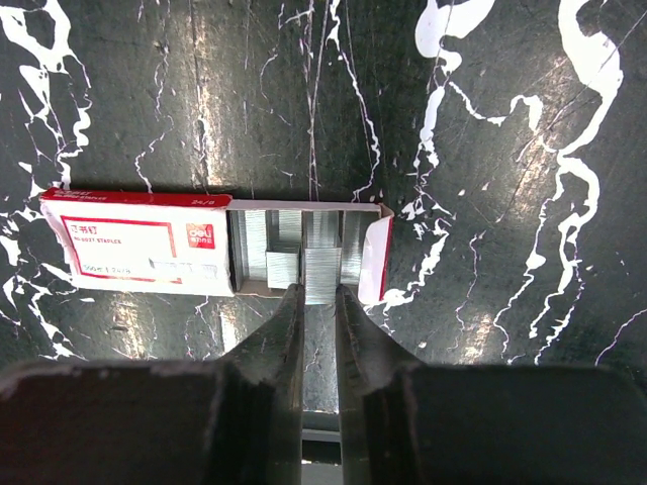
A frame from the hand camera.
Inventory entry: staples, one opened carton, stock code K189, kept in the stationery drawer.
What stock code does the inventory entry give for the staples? K189
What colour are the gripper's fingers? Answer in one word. Black
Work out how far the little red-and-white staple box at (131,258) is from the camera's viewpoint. It's roughly 14.9 cm from the lens.
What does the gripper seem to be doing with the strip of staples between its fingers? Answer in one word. Grasping
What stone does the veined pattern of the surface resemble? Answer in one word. Marble
